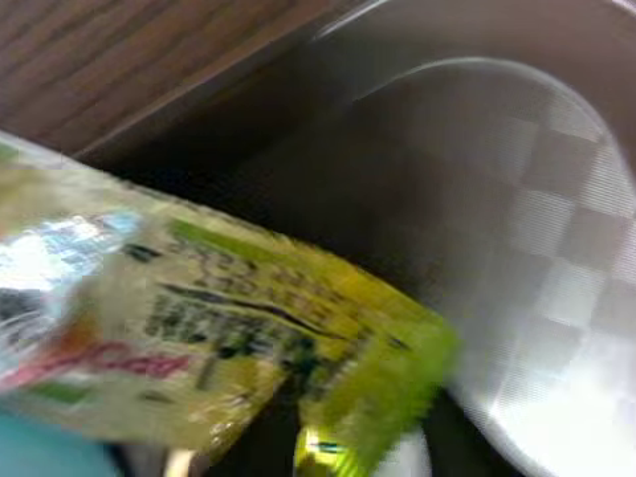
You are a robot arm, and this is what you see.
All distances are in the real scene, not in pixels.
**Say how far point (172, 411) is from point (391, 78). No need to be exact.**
0.08 m

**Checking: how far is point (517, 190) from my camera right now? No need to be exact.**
0.09 m

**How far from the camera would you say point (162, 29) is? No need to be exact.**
0.09 m

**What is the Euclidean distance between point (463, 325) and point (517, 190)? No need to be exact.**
0.03 m

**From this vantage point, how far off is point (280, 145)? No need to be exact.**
0.09 m

